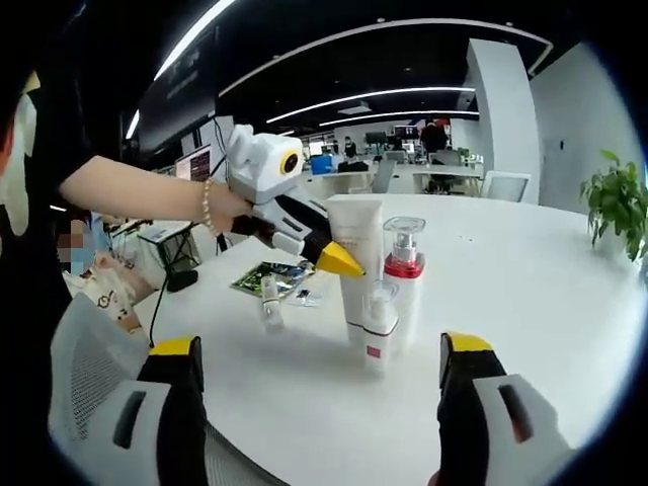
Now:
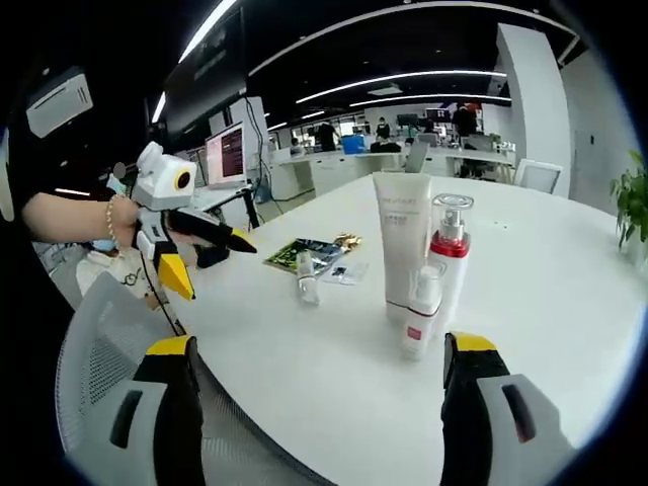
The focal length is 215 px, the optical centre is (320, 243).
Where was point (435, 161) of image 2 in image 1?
[403, 178]
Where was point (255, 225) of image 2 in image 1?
[223, 248]
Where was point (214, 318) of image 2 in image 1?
hidden
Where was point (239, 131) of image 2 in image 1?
[207, 153]
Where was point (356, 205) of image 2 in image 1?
hidden
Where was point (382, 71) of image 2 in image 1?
[352, 90]
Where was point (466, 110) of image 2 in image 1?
[434, 126]
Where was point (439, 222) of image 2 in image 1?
[392, 245]
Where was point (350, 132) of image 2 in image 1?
[319, 151]
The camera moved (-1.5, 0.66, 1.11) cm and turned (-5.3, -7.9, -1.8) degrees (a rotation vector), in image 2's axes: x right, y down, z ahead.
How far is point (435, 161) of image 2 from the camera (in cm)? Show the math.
Match in image 1: (403, 178)
Lens distortion: too large to triangulate
Depth ≈ 196.3 cm
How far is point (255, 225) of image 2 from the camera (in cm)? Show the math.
Match in image 1: (223, 248)
Lens distortion: too large to triangulate
Depth ≈ 94.3 cm
